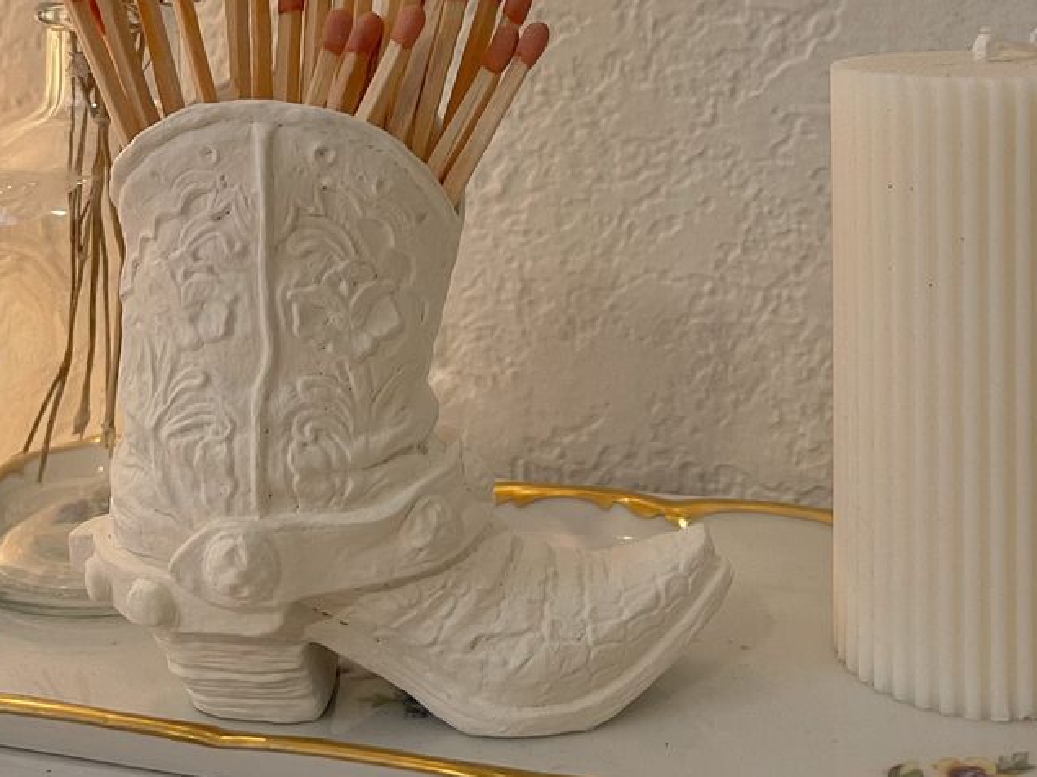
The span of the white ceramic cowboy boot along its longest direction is 3.8 in.
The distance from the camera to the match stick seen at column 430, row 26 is 13.3 in.
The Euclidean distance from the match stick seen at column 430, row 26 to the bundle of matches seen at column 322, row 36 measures 0.6 in.
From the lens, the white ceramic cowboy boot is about 12.9 in away.
